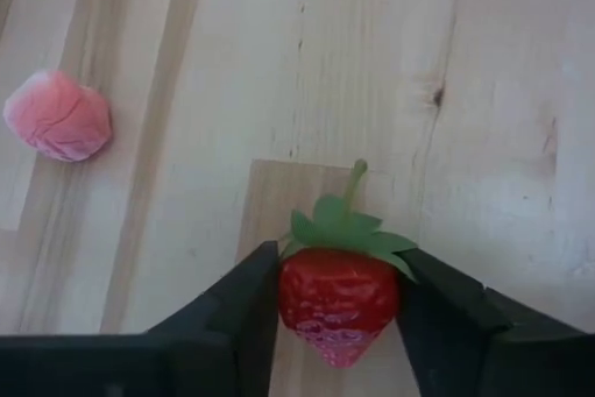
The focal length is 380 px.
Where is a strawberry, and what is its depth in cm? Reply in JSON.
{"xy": [341, 264], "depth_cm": 9.2}
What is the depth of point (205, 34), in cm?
13.6
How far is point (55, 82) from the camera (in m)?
0.120
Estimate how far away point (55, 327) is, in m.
0.130
